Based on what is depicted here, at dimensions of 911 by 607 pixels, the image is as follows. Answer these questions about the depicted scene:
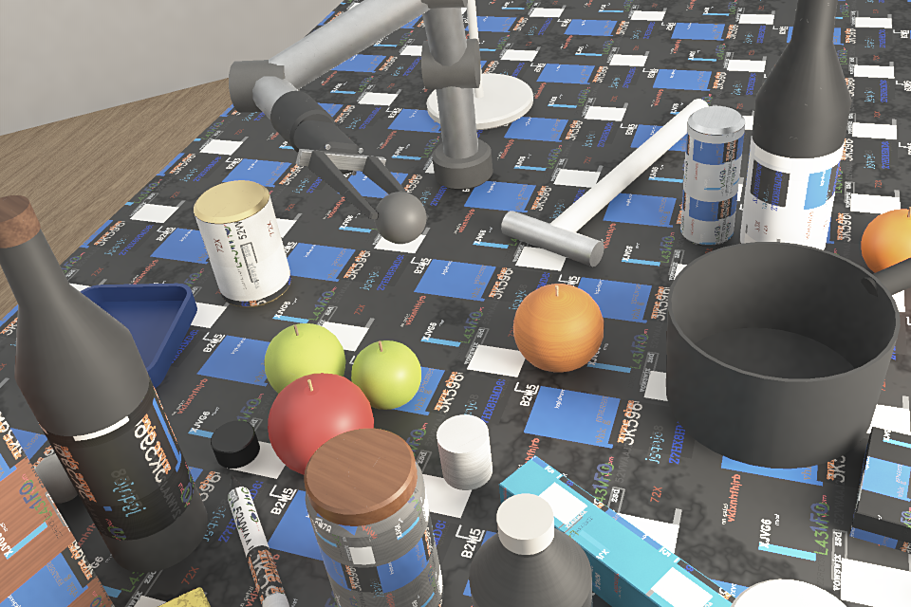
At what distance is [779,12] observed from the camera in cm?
136.2

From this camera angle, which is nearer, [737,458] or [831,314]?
[737,458]

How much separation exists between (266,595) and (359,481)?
0.15m

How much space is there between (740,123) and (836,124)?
11.7 centimetres

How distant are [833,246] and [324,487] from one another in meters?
0.61

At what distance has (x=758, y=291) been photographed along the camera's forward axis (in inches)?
31.58

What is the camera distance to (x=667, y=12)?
4.606ft

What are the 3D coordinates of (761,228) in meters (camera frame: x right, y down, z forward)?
(0.275, -0.068, 0.826)

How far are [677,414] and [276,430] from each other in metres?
0.32

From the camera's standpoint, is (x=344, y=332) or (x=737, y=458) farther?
(x=344, y=332)

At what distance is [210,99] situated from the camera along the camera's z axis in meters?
3.05

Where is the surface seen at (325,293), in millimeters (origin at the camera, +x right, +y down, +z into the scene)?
(-133, -10, 938)

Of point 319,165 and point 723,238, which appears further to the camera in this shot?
point 723,238

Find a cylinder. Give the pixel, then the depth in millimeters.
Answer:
(465,451), 694 millimeters

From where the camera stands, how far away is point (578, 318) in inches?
30.27

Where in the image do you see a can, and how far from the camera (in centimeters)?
(712, 174), 87.8 centimeters

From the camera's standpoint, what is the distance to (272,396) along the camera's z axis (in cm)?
82.6

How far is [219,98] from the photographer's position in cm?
304.9

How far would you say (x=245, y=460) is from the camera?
2.494 feet
